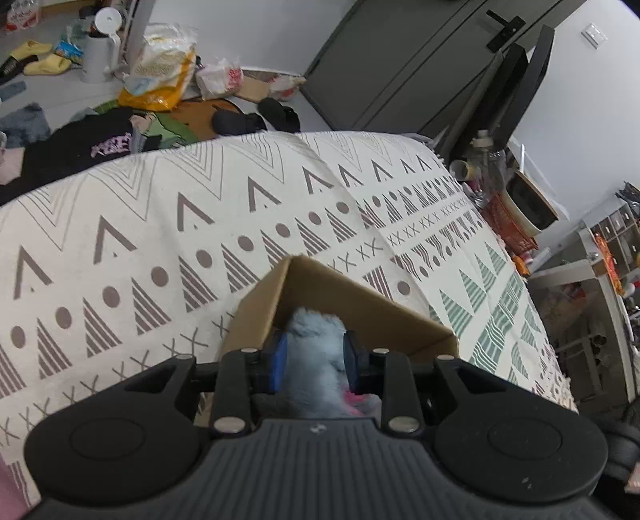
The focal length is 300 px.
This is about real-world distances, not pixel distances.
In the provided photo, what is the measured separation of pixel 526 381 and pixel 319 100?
1.499 m

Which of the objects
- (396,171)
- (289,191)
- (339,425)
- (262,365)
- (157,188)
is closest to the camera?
(339,425)

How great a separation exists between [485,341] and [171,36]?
1165mm

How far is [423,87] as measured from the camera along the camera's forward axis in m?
1.014

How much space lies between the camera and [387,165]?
1.565 ft

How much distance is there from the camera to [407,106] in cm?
109.7

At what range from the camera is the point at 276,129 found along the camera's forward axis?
1.108m

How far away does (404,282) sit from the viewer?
1.129 ft

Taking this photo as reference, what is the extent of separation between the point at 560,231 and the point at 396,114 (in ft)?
2.725

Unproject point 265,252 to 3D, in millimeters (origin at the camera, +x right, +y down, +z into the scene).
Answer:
(-50, -13, 283)

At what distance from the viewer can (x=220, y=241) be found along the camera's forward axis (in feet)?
0.862

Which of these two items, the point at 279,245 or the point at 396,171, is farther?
the point at 396,171

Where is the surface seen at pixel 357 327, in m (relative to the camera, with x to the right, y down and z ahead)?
(0.031, 0.047, 0.230)

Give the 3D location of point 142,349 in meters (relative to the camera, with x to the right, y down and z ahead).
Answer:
(-0.129, 0.061, 0.187)

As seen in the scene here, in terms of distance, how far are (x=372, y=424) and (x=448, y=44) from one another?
132.2 cm

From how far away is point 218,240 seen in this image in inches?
10.29

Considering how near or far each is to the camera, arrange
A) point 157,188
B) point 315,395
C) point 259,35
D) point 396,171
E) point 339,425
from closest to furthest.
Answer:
1. point 339,425
2. point 315,395
3. point 157,188
4. point 396,171
5. point 259,35

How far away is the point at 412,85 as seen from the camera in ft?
3.417

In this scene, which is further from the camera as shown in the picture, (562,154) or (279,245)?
(562,154)

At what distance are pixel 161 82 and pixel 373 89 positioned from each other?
2.958 feet

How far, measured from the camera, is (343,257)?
0.326 meters

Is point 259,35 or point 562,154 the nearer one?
point 562,154

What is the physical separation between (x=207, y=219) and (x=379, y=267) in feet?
0.650
